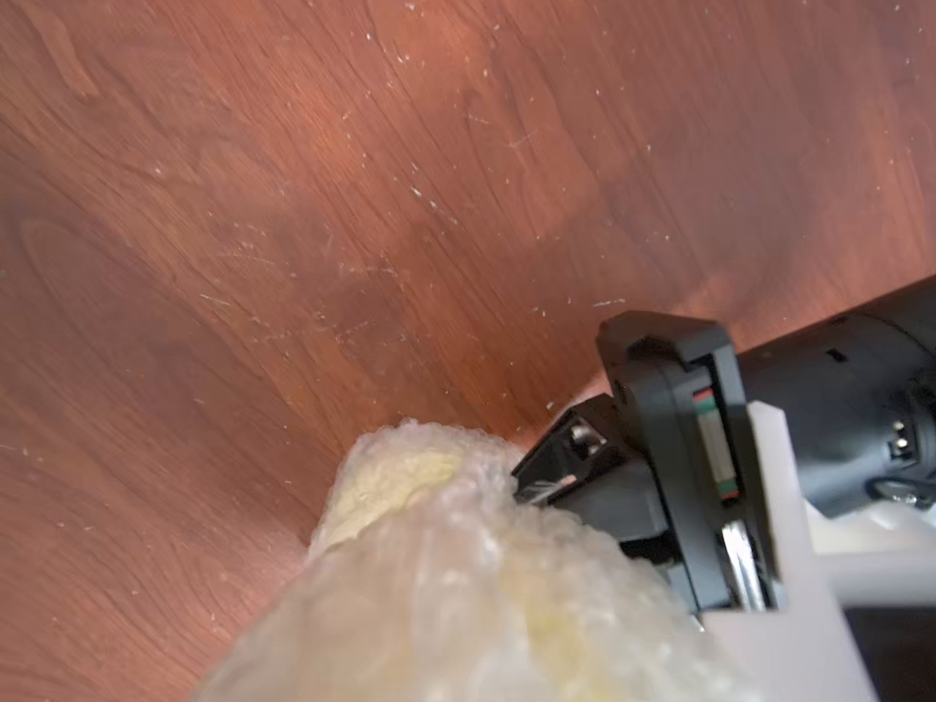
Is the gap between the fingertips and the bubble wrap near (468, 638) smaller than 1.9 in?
Yep.
